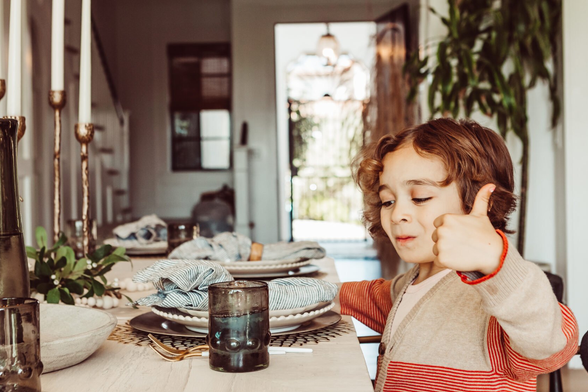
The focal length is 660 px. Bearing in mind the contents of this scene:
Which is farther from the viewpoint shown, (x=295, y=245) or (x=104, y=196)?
(x=104, y=196)

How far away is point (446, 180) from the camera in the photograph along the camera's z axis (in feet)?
3.36

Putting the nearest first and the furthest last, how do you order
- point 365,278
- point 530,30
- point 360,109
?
1. point 530,30
2. point 365,278
3. point 360,109

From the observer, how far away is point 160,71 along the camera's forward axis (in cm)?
784

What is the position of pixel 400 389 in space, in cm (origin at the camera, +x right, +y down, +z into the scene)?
(15, 28, 96)

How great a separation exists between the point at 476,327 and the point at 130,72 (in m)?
7.46

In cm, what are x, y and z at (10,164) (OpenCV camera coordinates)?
(-32, -4, 73)

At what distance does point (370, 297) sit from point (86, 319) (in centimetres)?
58

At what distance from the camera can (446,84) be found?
285cm

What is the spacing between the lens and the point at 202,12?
7836 mm

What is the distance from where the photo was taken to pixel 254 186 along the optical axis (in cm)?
663

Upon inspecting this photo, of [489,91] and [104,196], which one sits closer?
[489,91]

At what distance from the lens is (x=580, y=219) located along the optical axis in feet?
9.47

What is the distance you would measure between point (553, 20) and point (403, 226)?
225 cm

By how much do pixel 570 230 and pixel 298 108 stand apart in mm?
5225

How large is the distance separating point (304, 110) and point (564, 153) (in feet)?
16.9

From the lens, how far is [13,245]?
0.74 meters

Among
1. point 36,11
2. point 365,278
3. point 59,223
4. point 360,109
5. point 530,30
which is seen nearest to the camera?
point 59,223

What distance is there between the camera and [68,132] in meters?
5.03

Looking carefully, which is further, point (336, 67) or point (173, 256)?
point (336, 67)

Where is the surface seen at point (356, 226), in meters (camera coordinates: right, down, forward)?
(0.75, 0.36, 7.96)

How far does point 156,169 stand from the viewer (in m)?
7.86

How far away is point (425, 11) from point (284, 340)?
9.21 ft
